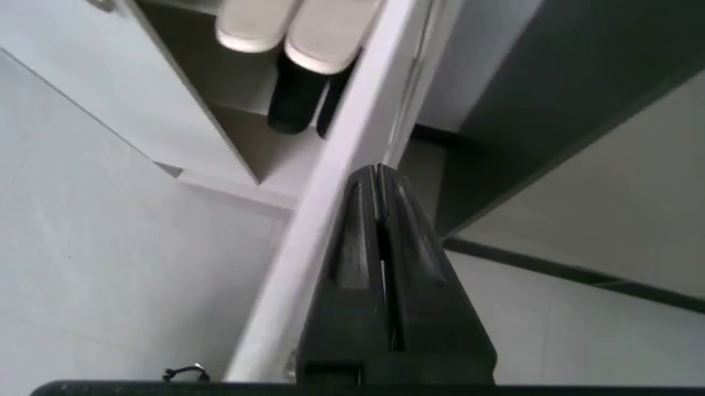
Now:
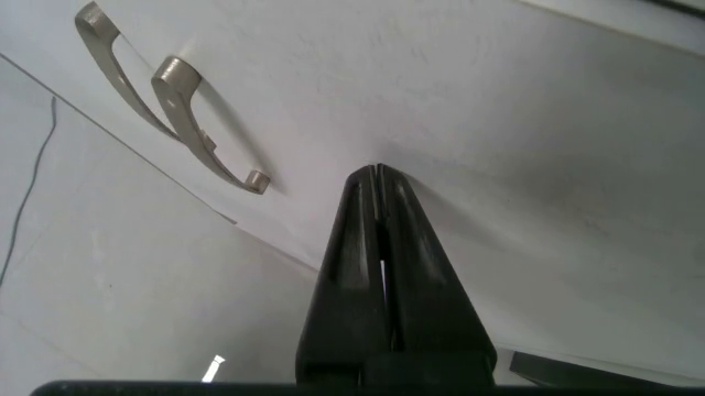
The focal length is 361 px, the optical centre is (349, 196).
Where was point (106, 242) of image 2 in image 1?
[48, 230]
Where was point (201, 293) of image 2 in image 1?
[150, 254]
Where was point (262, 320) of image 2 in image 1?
[212, 264]
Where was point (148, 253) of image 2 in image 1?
[92, 231]
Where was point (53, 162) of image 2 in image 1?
out of view
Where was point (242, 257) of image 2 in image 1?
[184, 216]
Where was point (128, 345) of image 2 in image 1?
[90, 313]
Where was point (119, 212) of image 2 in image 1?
[56, 201]
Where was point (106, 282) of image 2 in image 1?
[56, 264]
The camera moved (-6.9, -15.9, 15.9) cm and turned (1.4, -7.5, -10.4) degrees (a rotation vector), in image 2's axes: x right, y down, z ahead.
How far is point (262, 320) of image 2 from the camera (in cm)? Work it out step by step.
Match in image 1: (212, 264)
Lens distortion: small
Without the rotation = (212, 264) rotated by (-1.4, 7.5, 10.4) degrees = (253, 249)
Parallax in y = 249 - 320 = -71 px
Pixels from centre = 249 - 196 = 53 px
Depth = (focal length * move down - pixels from centre * move ahead) / parallax = (361 * (-15.9) - 53 * 15.9) / (-71) = (-5739.9 - 842.7) / (-71) = -6582.6 / (-71) = 92.7 cm
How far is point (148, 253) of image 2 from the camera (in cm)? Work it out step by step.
Match in image 1: (92, 231)
Lens distortion: small
Without the rotation = (92, 231) rotated by (-1.4, 7.5, 10.4) degrees = (154, 197)
Parallax in y = 197 - 253 = -56 px
Pixels from centre = 197 - 196 = 1 px
Depth = (focal length * move down - pixels from centre * move ahead) / parallax = (361 * (-15.9) - 1 * 15.9) / (-56) = (-5739.9 - 15.9) / (-56) = -5755.8 / (-56) = 102.8 cm
